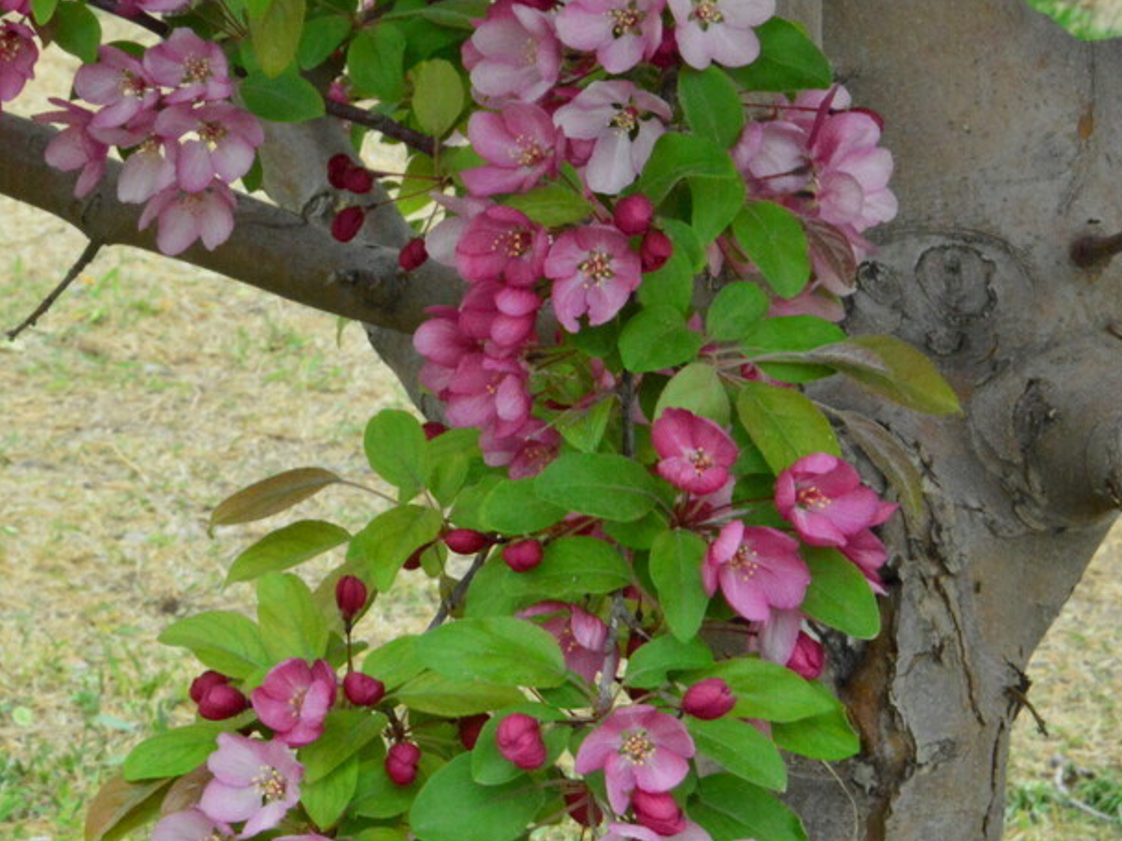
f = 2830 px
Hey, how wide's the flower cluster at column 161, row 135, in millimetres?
74mm or so.
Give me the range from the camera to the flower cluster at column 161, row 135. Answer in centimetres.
It's 97.9cm away.
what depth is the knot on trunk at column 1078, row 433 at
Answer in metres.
Roughly 1.018m from the viewpoint.
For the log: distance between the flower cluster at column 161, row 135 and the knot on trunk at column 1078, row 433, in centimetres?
roughly 34.4cm
